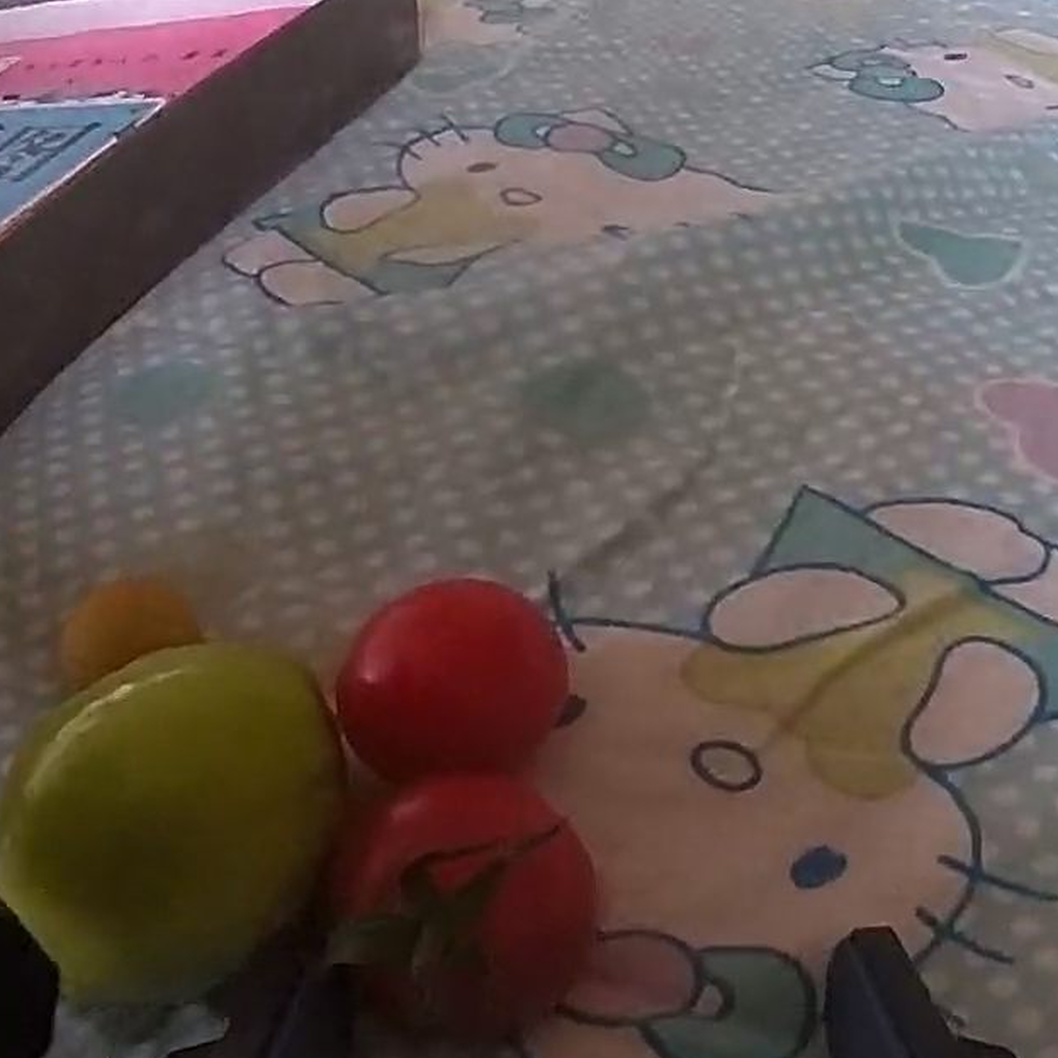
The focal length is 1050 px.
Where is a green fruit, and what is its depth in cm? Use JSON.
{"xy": [165, 824], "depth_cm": 10.6}
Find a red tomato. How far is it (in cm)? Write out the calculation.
Location: (457, 669)
Opposite edges: (336, 687), (567, 668)
Size in the image = √((567 − 336)² + (687 − 668)²) = 232 px
Actual size ≈ 2.9 cm
Distance from the camera = focal length × actual size / size in the image = 1050 × 2.9 / 232 = 13.1 cm
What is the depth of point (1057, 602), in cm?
15.2
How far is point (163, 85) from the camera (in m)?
0.27
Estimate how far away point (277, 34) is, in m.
0.22
